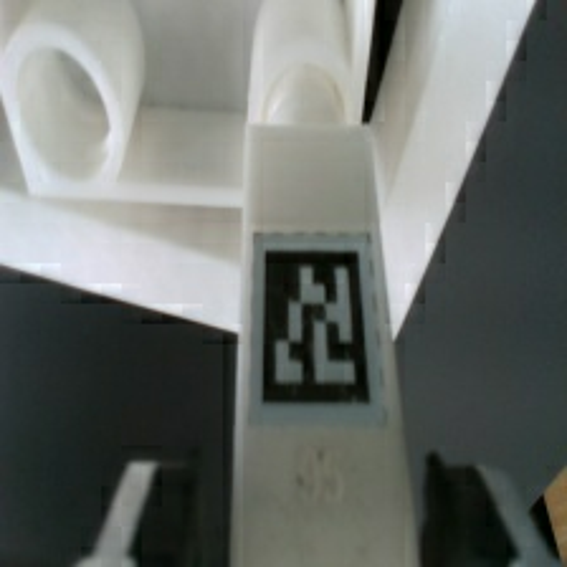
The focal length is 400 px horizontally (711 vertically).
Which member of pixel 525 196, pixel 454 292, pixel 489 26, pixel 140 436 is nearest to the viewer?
pixel 489 26

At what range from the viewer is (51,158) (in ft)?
0.410

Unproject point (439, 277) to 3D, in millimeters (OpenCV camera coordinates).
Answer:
(68, 0, 180)

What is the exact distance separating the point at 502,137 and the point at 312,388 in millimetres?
115

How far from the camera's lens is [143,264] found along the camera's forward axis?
0.456 feet

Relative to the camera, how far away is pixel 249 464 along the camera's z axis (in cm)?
6.4

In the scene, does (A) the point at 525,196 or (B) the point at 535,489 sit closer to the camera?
(A) the point at 525,196

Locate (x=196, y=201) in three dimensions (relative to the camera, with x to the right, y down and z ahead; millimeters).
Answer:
(-30, -14, 130)

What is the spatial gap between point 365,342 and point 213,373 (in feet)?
0.463

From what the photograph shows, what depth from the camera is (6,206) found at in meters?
0.129

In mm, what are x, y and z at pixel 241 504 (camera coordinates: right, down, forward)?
(-7, 20, 63)

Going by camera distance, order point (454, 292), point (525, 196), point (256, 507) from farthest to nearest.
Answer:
point (454, 292)
point (525, 196)
point (256, 507)

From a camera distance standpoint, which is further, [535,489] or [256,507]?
[535,489]

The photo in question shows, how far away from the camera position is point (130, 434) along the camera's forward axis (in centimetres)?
23.0

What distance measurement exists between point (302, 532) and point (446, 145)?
0.086m

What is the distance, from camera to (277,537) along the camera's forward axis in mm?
61

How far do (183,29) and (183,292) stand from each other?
2.00 inches

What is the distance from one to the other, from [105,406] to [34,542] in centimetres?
12.4

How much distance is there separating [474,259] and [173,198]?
0.128 metres

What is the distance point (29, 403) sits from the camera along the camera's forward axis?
0.218m

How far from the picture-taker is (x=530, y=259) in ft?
0.577

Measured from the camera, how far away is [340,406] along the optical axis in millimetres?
74

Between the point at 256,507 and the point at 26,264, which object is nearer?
the point at 256,507
